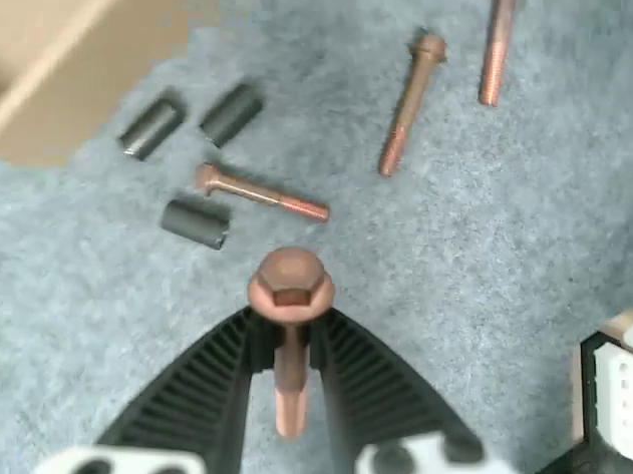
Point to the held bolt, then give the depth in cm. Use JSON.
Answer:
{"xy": [289, 288], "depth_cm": 10.6}

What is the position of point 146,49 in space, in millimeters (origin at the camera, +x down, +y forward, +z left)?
(-95, 231, 86)

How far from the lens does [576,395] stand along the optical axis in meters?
0.268

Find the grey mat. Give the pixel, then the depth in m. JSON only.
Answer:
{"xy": [477, 256], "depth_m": 0.261}

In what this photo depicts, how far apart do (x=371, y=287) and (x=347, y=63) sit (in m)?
0.126

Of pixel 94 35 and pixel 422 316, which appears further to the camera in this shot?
pixel 422 316

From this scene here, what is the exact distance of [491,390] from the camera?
10.57 inches

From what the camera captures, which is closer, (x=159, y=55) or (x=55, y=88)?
(x=55, y=88)

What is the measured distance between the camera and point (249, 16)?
24.6 centimetres

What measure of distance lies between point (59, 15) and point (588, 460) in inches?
15.33

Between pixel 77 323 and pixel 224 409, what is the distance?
0.715 feet

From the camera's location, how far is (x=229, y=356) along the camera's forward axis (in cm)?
9.9

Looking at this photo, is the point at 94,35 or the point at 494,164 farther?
the point at 494,164

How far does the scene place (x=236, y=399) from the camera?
90 mm

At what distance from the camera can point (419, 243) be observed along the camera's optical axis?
260mm

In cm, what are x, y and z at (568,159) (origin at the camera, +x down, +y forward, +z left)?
(-4.3, 25.5, -14.1)

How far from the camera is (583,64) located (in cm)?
24.9

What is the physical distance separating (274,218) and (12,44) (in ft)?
0.565

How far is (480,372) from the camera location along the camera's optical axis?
10.54 inches
